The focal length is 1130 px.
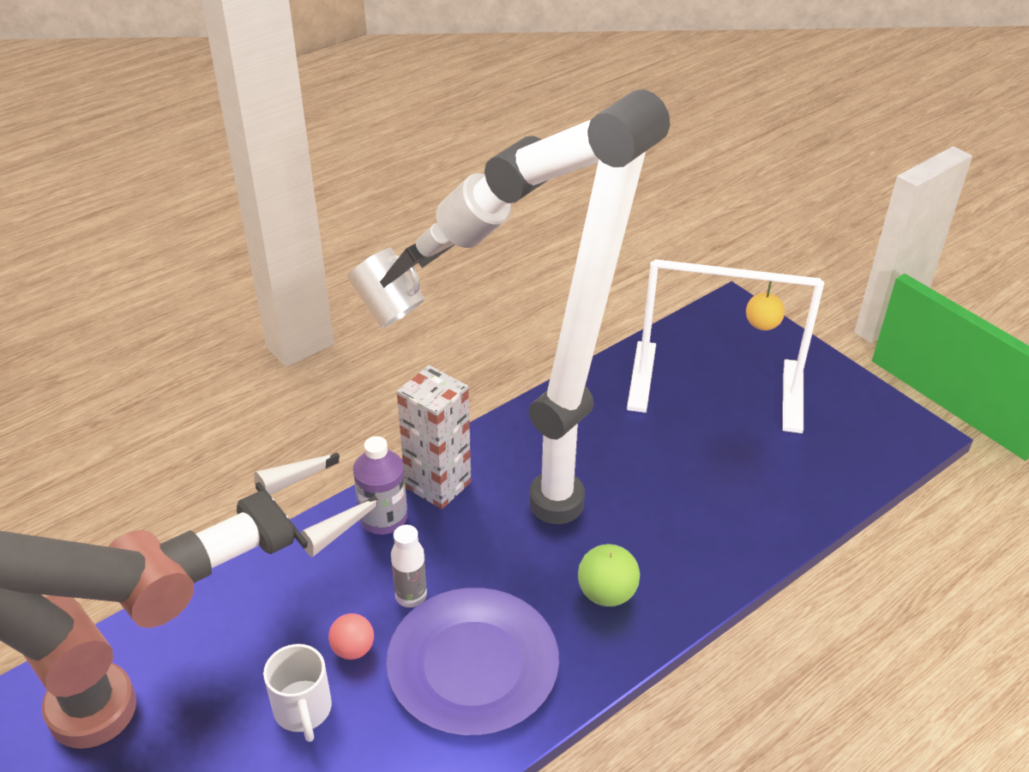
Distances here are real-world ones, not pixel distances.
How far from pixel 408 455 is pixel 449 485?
0.242 feet

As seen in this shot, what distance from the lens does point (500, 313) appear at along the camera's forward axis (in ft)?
10.04

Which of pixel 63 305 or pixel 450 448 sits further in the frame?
pixel 63 305

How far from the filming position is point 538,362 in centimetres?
291.4

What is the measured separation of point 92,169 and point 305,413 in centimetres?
137.4

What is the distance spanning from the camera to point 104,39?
4.24 m

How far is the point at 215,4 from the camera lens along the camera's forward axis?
2264 mm

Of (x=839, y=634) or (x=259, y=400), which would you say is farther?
(x=259, y=400)

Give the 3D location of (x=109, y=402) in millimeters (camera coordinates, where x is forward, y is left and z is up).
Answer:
(2792, 999, -41)

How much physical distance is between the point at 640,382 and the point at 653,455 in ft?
0.49

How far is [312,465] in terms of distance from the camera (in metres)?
1.50

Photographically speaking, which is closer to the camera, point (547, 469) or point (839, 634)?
point (547, 469)

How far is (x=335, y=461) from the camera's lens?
1.52 meters

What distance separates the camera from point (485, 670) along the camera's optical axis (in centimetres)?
143.1

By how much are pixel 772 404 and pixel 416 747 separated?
79.9 centimetres

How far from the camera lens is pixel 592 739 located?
2.13 metres

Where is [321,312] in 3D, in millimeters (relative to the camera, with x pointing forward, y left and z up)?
(2865, 487, 186)
